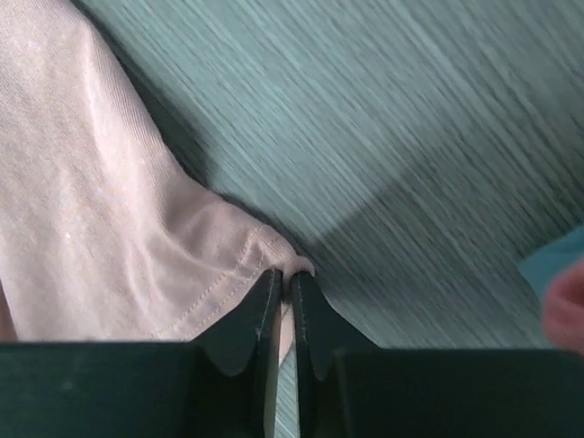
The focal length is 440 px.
Given the surface at (x=551, y=135) and the surface at (x=86, y=266), return the one farther from the camera. Use a full sentence. Answer: In terms of distance to the camera, between the surface at (x=551, y=135) and the surface at (x=86, y=266) the larger belongs to the surface at (x=86, y=266).
Given the surface at (x=409, y=216) and the surface at (x=99, y=242), return the one farther from the camera. Use a full sentence. Answer: In terms of distance to the camera, between the surface at (x=409, y=216) and the surface at (x=99, y=242) the larger belongs to the surface at (x=99, y=242).
Given the surface at (x=573, y=349) and the surface at (x=53, y=106), return the one farther from the camera. Use a full sentence. Answer: In terms of distance to the camera, between the surface at (x=573, y=349) and the surface at (x=53, y=106) the larger belongs to the surface at (x=53, y=106).
